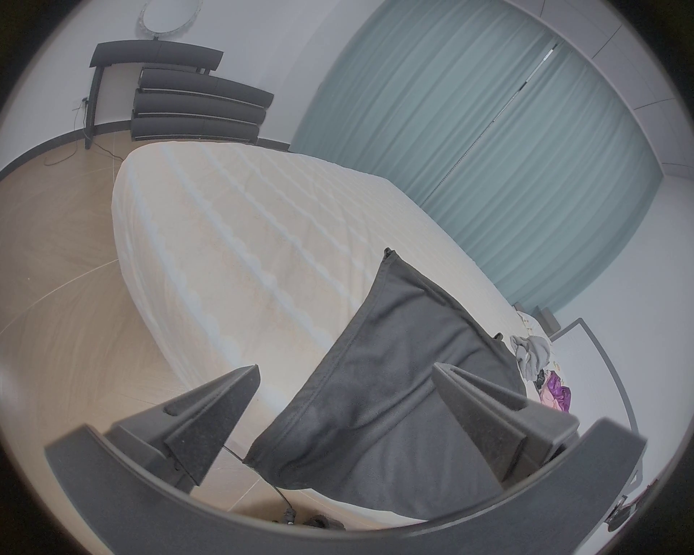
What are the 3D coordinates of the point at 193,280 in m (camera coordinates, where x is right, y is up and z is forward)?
(-0.149, -0.003, 0.151)

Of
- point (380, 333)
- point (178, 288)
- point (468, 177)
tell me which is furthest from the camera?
point (468, 177)

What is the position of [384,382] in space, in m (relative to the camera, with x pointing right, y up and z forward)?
(0.039, -0.111, 0.180)

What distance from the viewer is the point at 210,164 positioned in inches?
10.24

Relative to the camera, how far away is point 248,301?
0.170 m

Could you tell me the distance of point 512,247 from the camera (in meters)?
1.273

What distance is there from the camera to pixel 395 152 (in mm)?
1459

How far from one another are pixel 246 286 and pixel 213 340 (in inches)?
2.45

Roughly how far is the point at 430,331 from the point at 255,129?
2202mm

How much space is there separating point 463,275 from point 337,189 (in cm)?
60.3

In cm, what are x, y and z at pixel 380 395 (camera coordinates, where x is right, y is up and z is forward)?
(3.3, -11.8, 16.8)

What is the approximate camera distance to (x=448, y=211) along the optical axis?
1.442 metres

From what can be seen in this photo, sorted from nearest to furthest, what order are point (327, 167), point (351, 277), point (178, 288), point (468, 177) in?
point (178, 288) → point (351, 277) → point (327, 167) → point (468, 177)

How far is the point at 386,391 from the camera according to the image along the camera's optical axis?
175 mm

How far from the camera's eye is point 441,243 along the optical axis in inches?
33.77

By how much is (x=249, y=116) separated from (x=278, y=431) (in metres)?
2.158

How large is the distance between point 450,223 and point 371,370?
1.655m

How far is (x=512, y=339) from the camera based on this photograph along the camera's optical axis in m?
0.579

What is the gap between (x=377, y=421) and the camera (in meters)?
0.149

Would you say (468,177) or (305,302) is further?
(468,177)

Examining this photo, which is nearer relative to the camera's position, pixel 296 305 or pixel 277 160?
pixel 296 305

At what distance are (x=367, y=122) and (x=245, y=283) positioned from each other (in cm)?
197.5

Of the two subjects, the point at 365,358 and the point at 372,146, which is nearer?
the point at 365,358
